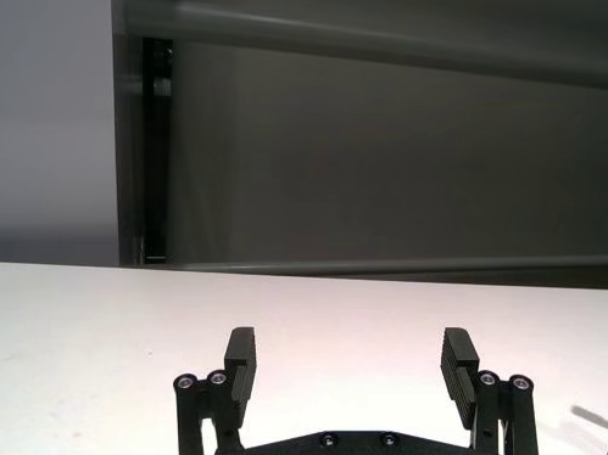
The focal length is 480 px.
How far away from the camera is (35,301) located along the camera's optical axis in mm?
394

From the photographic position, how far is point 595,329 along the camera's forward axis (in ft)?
1.410

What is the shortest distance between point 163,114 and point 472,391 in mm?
809

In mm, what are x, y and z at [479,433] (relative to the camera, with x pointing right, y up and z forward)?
(47, -56, 128)

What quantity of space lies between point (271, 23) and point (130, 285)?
0.363m

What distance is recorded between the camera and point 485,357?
1.238 feet

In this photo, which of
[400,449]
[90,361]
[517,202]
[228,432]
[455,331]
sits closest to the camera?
[400,449]

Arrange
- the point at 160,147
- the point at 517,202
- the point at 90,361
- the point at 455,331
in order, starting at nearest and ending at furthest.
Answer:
1. the point at 455,331
2. the point at 90,361
3. the point at 160,147
4. the point at 517,202

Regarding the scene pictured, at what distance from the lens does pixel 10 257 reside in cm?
49.3

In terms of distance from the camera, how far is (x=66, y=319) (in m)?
0.375

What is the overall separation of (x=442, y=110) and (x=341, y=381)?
68.9 centimetres

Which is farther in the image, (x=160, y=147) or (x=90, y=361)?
(x=160, y=147)

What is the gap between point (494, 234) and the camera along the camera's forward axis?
3.394ft

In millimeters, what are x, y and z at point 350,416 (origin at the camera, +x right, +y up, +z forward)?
(30, -120, 305)

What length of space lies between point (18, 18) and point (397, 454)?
46.0 centimetres

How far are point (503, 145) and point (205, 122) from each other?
591mm

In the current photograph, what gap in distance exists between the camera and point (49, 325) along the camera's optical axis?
1.202 ft

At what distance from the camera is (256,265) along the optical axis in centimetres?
72.8

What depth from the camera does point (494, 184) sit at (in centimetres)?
98.2

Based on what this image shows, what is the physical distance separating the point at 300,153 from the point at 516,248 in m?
0.555

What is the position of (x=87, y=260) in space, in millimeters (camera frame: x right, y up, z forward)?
(-226, -35, 508)

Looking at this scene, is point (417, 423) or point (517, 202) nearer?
point (417, 423)
